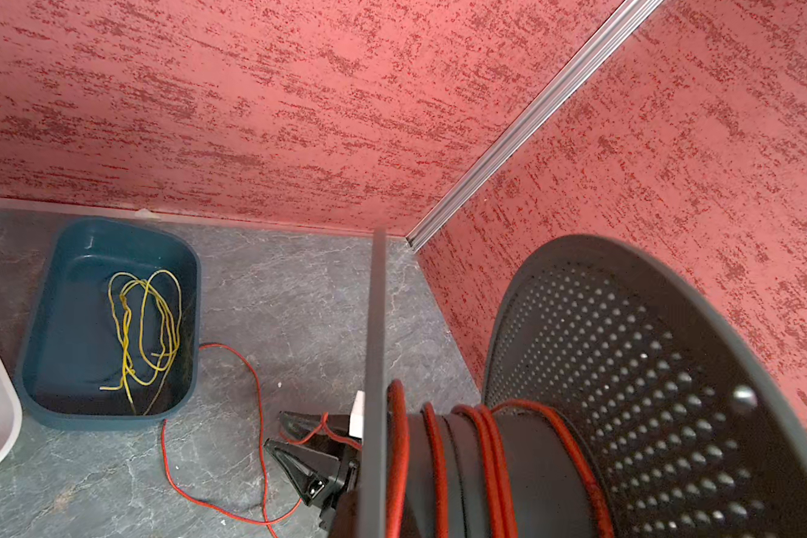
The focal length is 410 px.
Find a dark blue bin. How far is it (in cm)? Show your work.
Position in the image: (70, 350)
Opposite edges: (90, 429), (147, 228)
Size in the image = sqrt((147 - 90)^2 + (429 - 228)^2) = 209 px
True size ≈ 24.9 cm
Distance from the camera = focal length * true size / size in the image = 410 * 24.9 / 209 = 48.8 cm
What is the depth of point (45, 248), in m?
0.522
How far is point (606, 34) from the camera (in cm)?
72.1
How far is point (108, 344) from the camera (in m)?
0.502
